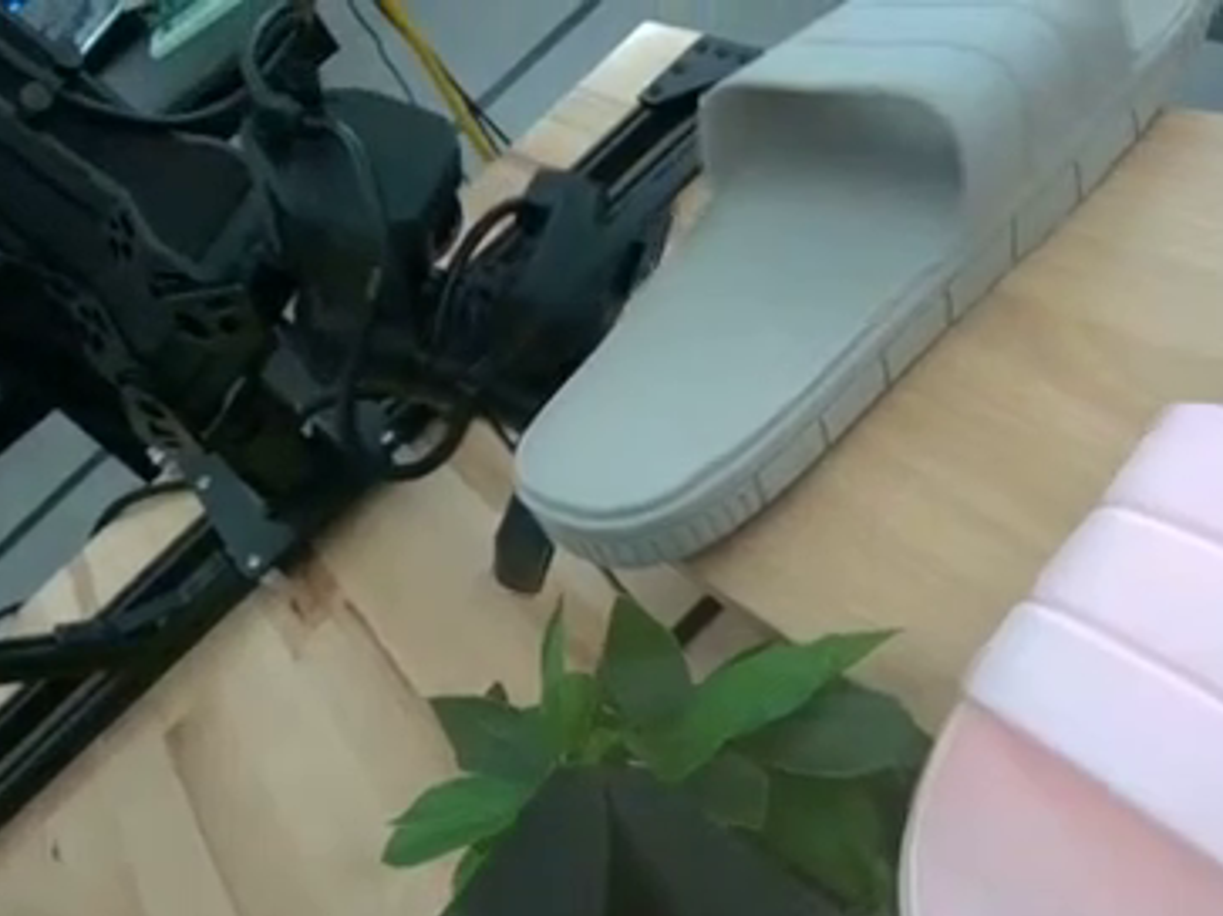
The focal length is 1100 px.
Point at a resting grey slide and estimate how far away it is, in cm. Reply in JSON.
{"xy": [914, 136], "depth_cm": 28.1}
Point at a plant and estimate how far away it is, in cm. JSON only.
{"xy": [790, 745], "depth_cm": 23.5}
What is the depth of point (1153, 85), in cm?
30.5
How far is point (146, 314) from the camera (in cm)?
50.2
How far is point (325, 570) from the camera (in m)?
0.644
